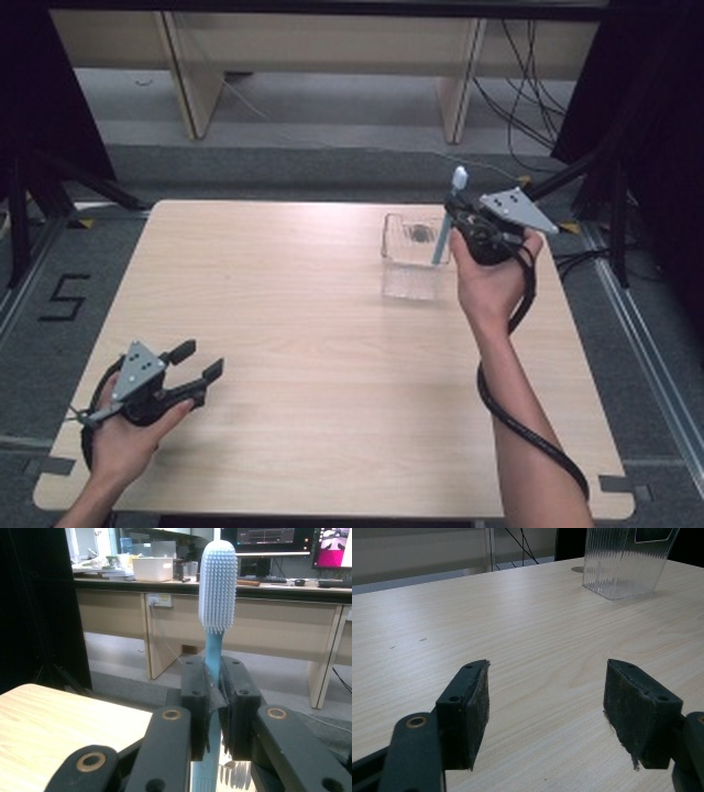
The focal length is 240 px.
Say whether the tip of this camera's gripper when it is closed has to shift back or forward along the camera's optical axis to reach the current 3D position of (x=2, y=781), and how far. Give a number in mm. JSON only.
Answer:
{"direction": "forward", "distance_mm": 235}

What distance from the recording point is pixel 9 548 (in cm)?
114.6

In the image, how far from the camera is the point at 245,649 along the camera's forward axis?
1423 millimetres

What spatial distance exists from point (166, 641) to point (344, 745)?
3.865 feet

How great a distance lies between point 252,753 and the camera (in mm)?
77

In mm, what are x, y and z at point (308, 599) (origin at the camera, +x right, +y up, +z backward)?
(470, 217, -820)

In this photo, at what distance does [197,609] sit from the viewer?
1.444 meters

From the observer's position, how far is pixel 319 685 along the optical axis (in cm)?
136.5

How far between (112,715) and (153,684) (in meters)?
1.284

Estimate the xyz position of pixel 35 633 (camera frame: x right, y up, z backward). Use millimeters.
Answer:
(-753, 146, -1322)

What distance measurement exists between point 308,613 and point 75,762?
1.393m

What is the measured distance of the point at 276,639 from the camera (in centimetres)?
132.6

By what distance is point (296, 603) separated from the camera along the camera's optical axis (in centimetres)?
122.1

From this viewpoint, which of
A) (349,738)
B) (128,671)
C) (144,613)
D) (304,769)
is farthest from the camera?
(128,671)

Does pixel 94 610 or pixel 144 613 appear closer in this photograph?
pixel 144 613

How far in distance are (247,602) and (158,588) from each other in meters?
0.554

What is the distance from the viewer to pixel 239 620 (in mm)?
1367

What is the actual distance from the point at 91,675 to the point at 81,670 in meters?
0.533

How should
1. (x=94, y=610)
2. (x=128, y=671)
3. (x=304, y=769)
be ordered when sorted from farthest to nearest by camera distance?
(x=128, y=671)
(x=94, y=610)
(x=304, y=769)

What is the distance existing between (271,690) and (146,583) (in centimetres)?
114.1

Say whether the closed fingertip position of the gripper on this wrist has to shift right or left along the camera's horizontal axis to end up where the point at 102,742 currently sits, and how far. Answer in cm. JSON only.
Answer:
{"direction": "left", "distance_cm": 13.6}

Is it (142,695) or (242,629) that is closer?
(242,629)

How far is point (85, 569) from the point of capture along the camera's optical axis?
1.652m

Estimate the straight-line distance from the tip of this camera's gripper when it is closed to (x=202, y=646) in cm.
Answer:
142.8

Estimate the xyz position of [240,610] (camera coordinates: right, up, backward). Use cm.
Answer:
(36.7, 27.9, -134.4)

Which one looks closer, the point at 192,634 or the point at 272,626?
the point at 272,626

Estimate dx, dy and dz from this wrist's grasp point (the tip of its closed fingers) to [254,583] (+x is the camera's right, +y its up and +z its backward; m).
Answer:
(0.374, 0.385, -1.047)
